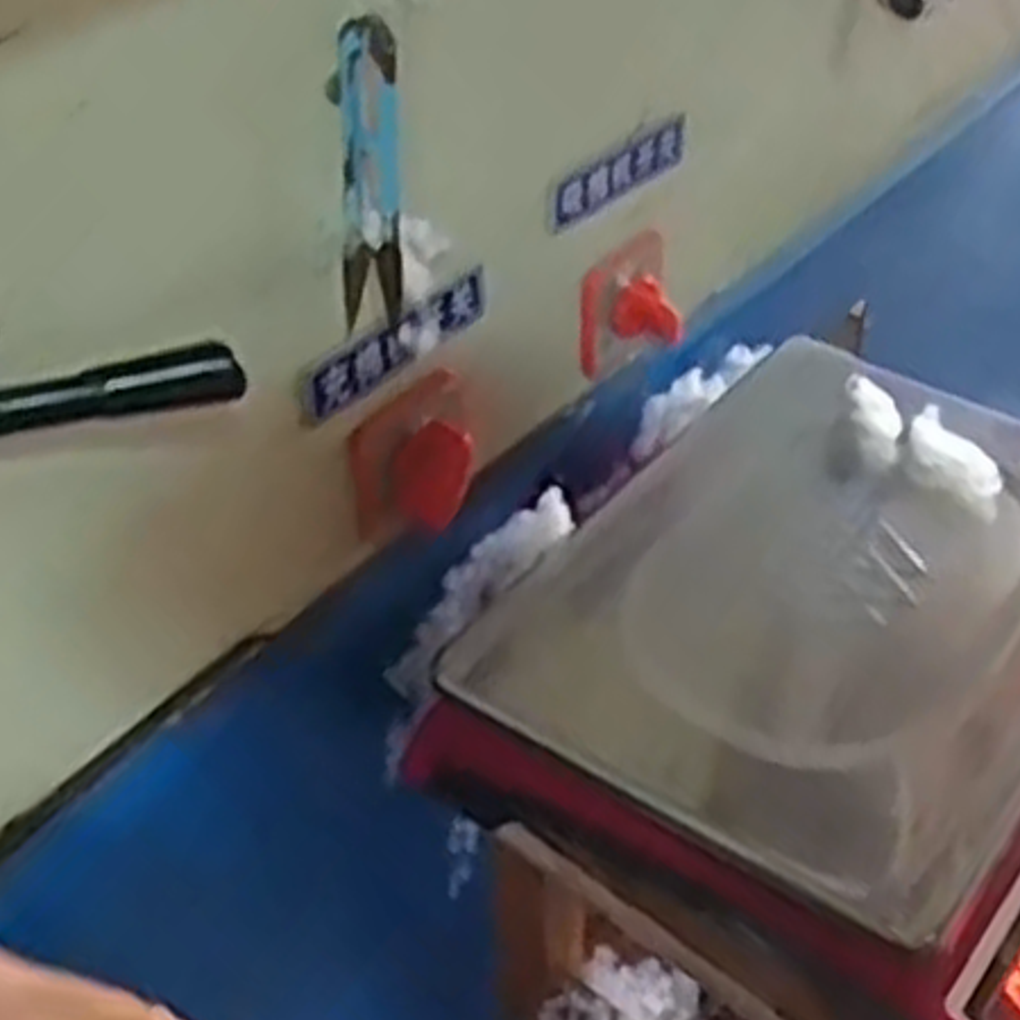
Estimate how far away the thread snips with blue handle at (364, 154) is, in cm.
54.9
